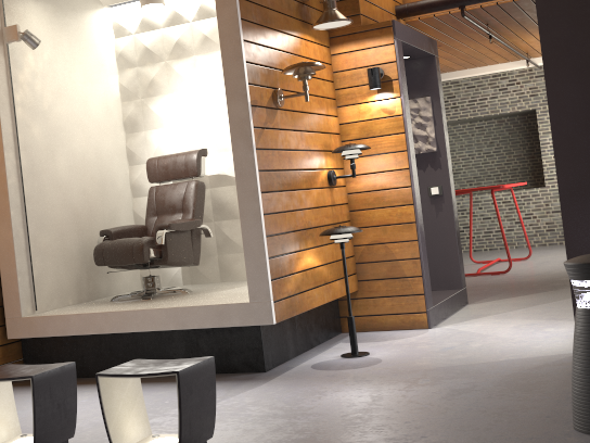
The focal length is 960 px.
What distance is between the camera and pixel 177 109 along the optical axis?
784cm

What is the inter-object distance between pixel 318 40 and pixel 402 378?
9.27 ft

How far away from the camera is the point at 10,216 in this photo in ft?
21.3

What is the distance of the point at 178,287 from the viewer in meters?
7.35

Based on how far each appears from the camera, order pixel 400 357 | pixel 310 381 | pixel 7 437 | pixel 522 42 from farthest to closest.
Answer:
pixel 522 42
pixel 400 357
pixel 310 381
pixel 7 437

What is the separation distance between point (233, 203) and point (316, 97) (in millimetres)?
1228

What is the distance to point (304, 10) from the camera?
22.8 ft

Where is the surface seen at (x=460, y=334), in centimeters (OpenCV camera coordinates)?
(114, 78, 685)

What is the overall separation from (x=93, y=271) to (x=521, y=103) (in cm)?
900

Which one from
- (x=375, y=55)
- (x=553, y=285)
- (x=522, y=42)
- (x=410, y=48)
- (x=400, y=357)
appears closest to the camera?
(x=400, y=357)

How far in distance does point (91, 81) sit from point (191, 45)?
87 centimetres

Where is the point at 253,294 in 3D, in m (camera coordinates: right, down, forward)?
(-0.26, 0.45, 5.87)

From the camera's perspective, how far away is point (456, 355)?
6036mm

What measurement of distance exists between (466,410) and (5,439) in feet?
7.21

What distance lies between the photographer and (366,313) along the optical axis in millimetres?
7441

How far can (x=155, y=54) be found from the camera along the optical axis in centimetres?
789

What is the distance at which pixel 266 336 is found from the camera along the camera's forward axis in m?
6.15

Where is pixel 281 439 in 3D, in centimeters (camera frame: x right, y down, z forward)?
(-6, 97, 432)

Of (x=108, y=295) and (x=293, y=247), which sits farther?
(x=108, y=295)

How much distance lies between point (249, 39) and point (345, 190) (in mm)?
1835

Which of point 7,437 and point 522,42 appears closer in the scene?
point 7,437

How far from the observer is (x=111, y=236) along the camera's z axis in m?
7.19

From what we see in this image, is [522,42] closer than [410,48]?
No
